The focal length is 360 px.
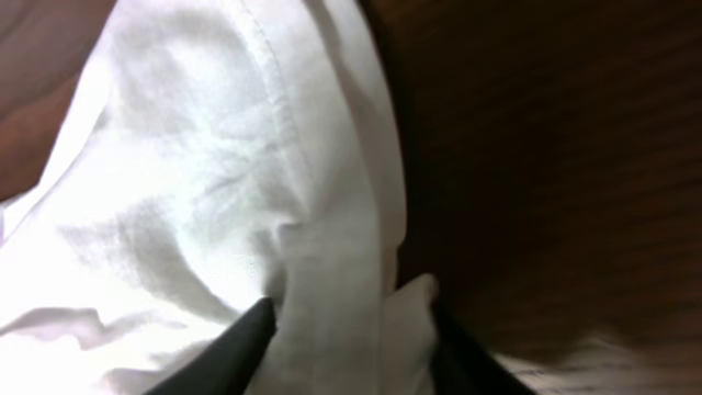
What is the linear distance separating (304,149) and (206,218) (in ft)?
0.13

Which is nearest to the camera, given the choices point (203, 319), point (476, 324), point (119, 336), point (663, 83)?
point (663, 83)

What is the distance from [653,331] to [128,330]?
0.16m

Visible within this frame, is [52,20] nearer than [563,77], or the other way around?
[563,77]

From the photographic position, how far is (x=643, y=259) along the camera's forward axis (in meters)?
0.07

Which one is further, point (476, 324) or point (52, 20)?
point (52, 20)

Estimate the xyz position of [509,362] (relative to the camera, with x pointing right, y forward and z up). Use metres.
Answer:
(0.040, 0.088, -0.042)

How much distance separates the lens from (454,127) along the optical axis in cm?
8.2

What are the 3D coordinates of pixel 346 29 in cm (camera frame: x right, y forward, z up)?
(0.0, 8.2, 3.8)

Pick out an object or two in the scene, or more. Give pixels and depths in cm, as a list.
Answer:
- shirt (219, 165): 9.9 cm

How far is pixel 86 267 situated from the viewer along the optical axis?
5.38 inches

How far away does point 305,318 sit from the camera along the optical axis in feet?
0.27

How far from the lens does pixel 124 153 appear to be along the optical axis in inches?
4.58

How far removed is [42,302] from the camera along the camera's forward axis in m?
0.16

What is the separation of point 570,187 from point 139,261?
0.13 metres

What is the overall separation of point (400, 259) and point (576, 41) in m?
0.06

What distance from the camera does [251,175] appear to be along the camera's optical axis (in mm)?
94

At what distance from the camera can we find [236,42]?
0.290 ft
